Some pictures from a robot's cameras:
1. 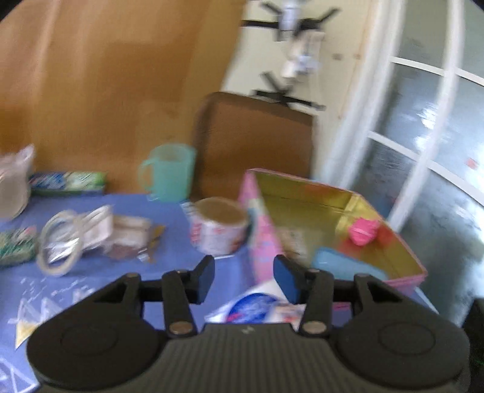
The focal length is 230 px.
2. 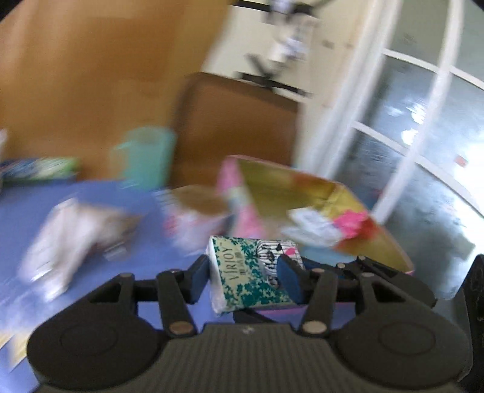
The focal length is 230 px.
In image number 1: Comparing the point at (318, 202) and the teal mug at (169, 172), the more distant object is the point at (318, 202).
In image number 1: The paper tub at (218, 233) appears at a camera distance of 305 millimeters.
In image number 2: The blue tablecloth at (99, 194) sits 318 millimeters from the camera.
